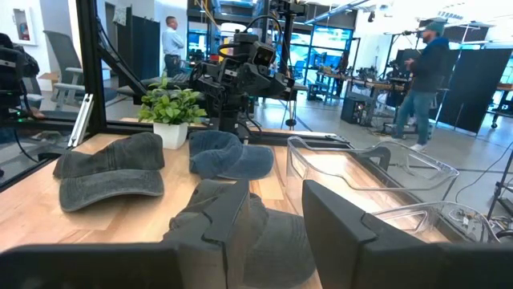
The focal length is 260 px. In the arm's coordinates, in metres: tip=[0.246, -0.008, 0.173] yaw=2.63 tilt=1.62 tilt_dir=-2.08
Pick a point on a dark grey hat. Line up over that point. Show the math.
Dark grey hat: at (280, 265)
Where the gripper would land: below the image
Offset right in the image ≈ 0.033 m
Offset up in the image ≈ 0.127 m
Image right, in the arm's axes = (cos(yaw), sin(yaw)) = (cos(2.63), sin(2.63)) = (-0.872, 0.490)
Image up, in the arm's axes = (-sin(yaw), cos(yaw)) = (-0.490, -0.872)
Move = offset right × image right + offset up × image up = 0.033 × (-0.872, 0.490) + 0.127 × (-0.490, -0.872) = (-0.091, -0.095) m
Goal = tip + move = (0.246, -0.008) + (-0.091, -0.095) = (0.155, -0.103) m
Distance to move = √((-0.091)² + (-0.095)²) = 0.132 m
Already lined up (within 0.02 m)? 0.132 ≥ 0.02, so no
